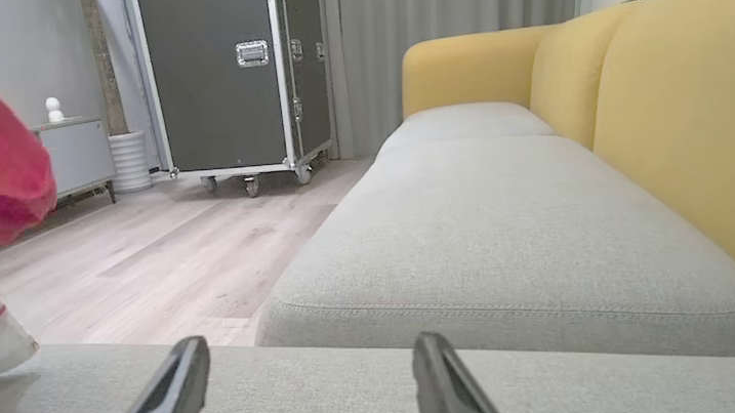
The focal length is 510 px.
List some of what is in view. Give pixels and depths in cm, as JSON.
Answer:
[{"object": "black wheeled case", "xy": [232, 45], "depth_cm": 254.4}]

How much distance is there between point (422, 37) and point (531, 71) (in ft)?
3.61

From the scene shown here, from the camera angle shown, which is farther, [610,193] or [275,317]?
[610,193]

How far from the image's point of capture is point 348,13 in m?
3.55

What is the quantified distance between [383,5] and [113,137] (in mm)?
1875

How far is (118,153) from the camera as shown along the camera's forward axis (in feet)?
10.08

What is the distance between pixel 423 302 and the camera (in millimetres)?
554

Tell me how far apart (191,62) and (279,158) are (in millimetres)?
627

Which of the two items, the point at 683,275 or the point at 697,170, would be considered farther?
the point at 697,170

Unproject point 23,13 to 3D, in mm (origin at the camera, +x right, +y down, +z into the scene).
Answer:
(-1907, -1078, 2813)

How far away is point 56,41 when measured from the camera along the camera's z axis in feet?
10.01

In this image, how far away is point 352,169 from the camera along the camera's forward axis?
3181mm

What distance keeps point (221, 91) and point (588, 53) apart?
1.69 m

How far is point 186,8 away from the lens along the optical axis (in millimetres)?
2525

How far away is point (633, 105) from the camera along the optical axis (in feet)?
3.88

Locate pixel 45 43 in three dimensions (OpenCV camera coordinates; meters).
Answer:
(-1.872, -0.957, 2.949)

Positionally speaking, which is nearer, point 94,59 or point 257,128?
point 257,128

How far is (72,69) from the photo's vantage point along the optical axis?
3.14 m
